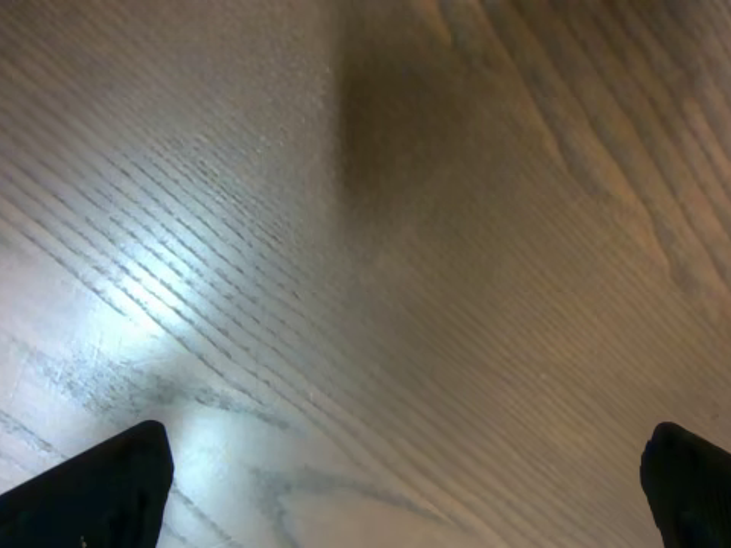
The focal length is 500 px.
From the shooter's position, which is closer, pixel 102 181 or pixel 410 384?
pixel 102 181

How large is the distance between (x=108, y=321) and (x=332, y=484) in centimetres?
13.5

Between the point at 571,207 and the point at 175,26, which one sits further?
the point at 571,207

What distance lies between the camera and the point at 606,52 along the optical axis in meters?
0.214

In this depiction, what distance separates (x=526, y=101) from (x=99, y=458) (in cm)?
20.7

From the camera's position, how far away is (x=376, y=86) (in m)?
0.209

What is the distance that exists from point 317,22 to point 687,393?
276 mm

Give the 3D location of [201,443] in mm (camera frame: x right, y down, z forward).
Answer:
(-79, 83, 246)

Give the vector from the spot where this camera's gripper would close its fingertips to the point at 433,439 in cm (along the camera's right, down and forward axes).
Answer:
(2.9, 5.3, 16.4)

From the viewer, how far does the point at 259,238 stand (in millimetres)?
222

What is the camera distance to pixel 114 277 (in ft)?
0.724

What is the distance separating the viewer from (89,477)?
0.076 m

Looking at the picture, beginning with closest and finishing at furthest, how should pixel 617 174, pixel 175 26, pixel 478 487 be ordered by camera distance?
1. pixel 175 26
2. pixel 617 174
3. pixel 478 487

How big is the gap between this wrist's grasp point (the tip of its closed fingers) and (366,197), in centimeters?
14.4

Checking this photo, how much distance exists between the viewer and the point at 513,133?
0.722 ft

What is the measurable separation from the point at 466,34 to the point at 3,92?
183 mm

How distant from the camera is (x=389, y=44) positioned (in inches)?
8.08

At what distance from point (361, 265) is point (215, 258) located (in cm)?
6.4

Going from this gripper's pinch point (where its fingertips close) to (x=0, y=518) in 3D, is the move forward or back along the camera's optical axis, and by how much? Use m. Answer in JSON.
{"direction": "back", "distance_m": 0.031}

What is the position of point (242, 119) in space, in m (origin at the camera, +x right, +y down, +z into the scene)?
(-0.050, -0.064, 0.208)

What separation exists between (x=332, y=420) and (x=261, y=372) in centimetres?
4.4

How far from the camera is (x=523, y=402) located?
0.849ft

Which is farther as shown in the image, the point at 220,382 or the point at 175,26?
the point at 220,382

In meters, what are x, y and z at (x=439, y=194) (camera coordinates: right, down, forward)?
(0.034, -0.036, 0.224)

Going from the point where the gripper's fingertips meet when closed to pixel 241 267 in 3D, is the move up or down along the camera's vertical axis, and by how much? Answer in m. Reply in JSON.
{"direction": "up", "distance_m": 0.037}

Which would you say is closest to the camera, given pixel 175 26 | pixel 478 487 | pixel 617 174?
pixel 175 26

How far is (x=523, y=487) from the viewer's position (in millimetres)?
274
